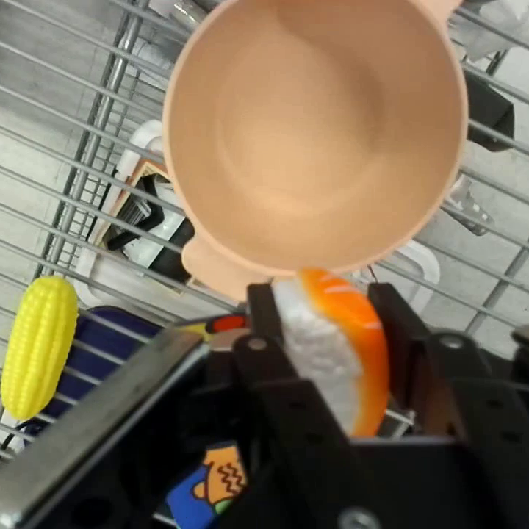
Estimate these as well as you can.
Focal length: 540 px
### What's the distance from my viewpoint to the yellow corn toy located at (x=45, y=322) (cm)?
Depth: 27.6 centimeters.

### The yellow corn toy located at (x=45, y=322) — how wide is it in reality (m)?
0.031 meters or so.

